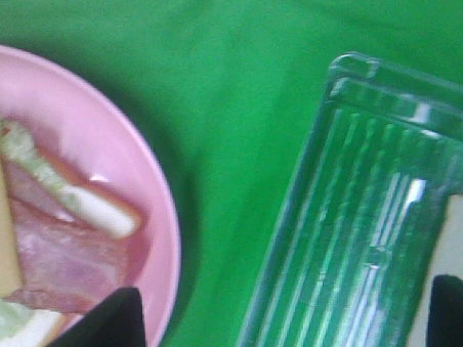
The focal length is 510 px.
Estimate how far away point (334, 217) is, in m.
0.305
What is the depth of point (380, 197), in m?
0.308
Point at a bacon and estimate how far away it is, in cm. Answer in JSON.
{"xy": [72, 264], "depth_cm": 25.4}
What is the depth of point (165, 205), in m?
0.263
